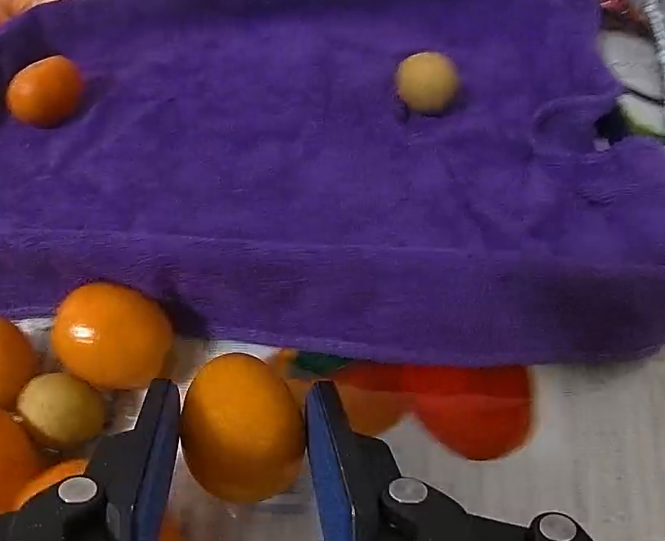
distance camera the point at [159, 261]
Use millimeters. No need to be exact.
133 millimetres
How far back from the lens is the point at [226, 82]? Use millimeters. No need to be exact.
235 millimetres
At what distance from the camera does the point at [17, 132] appear? Use millimeters. No need to be exact.
227 millimetres
distance camera the point at [416, 286]
Use millimeters. No need to be exact.
129 millimetres
Estimate, in the real 3D scene, the distance from the point at [159, 261] to the point at [416, 286]. Use millimeters. No need to be exact.
70 millimetres
